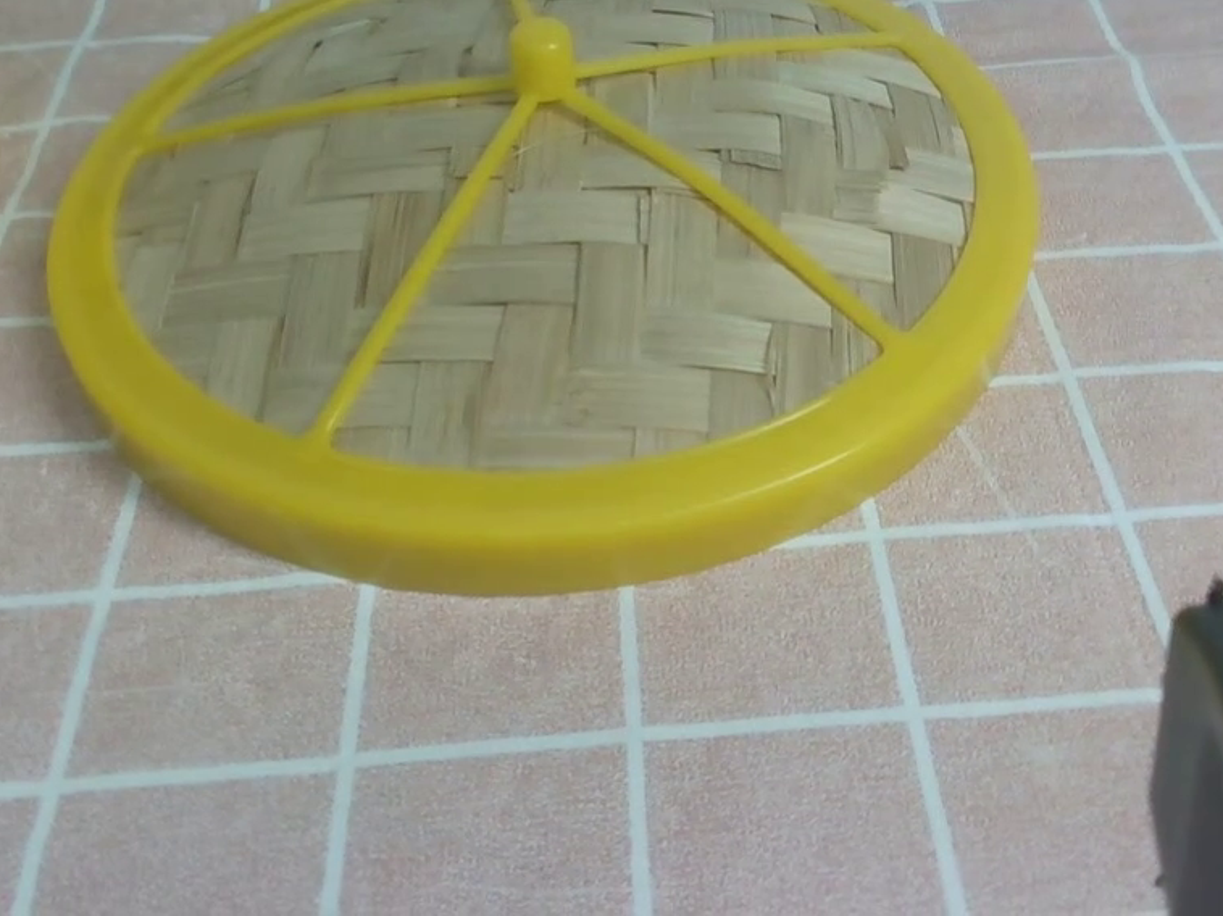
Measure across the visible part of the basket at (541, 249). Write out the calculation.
Physical span ≈ 21.0 cm
Edges: (58, 333), (1036, 205)
Apparent span = sqrt((1036 - 58)^2 + (333 - 205)^2) = 986 px
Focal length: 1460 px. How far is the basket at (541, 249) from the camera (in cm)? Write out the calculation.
Depth = focal length * physical span / apparent span = 1460 * 21.0 / 986 = 31.1 cm
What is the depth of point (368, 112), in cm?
33.3
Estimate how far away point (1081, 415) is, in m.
0.30
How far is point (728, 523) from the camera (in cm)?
26.8
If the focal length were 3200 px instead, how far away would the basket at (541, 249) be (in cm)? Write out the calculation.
Depth = focal length * physical span / apparent span = 3200 * 21.0 / 986 = 68.2 cm
